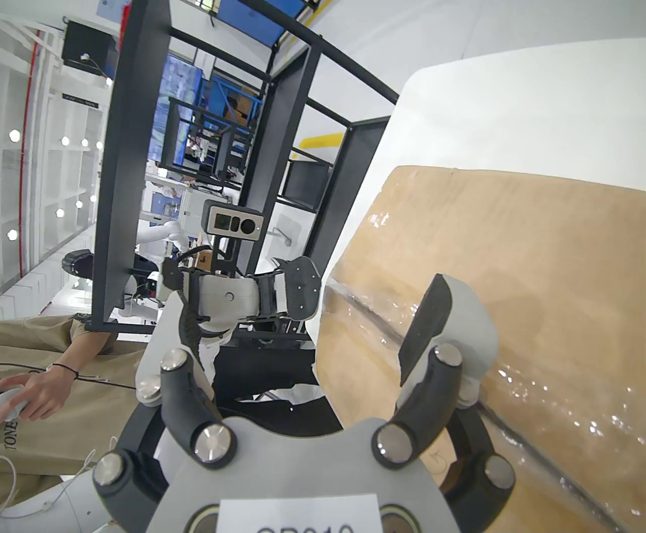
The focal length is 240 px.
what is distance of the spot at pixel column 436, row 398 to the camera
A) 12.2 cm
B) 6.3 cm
B
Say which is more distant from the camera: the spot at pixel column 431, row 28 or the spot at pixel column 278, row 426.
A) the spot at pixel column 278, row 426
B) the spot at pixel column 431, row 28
B
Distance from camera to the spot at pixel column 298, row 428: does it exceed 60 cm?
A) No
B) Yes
B
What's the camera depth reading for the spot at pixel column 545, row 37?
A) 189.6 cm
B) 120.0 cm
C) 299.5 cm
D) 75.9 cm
D
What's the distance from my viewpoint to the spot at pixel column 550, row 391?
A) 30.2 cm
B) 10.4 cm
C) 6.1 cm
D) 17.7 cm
B
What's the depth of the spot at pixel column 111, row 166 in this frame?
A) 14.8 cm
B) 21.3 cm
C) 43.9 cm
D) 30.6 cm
C
